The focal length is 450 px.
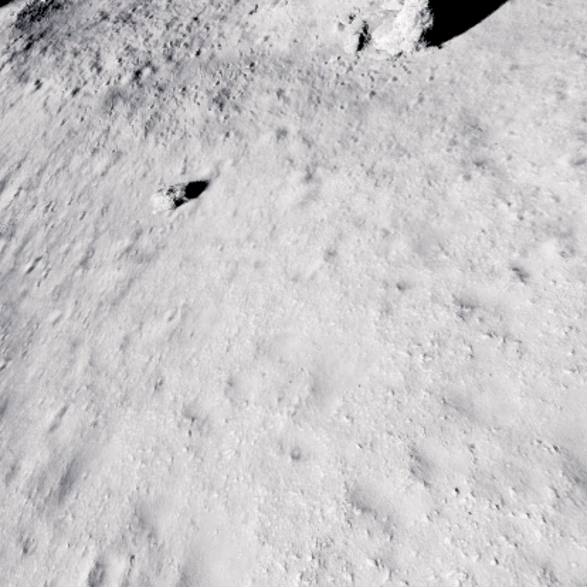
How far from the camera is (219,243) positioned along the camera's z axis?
45.4ft

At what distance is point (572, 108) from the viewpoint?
455 inches

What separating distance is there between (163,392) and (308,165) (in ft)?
28.4

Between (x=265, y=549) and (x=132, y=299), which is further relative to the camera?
(x=132, y=299)

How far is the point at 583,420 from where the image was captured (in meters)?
6.54

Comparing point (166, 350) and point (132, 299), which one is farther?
point (132, 299)

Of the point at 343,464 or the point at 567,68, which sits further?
the point at 567,68

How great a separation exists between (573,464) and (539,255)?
407 centimetres

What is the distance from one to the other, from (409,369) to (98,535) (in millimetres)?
6614

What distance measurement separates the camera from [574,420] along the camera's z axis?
6580mm

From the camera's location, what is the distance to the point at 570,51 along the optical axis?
1321cm

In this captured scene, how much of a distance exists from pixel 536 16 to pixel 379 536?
1611cm

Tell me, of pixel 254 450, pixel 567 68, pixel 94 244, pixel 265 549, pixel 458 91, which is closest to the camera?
pixel 265 549

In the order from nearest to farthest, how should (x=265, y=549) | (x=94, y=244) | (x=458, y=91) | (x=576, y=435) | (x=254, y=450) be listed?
(x=576, y=435) < (x=265, y=549) < (x=254, y=450) < (x=458, y=91) < (x=94, y=244)

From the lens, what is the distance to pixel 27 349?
13590 mm

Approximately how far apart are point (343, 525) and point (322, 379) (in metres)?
2.79

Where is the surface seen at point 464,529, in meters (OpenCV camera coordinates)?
(2.23, 3.15, 6.08)

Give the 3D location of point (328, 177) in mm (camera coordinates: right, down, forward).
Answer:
(957, -3397, 13924)

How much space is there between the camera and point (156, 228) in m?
15.8

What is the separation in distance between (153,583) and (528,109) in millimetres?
13450

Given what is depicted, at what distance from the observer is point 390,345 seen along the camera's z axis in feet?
28.7

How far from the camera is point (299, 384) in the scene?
8.93 m

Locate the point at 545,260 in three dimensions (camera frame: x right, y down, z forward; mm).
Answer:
(4513, -566, 8783)
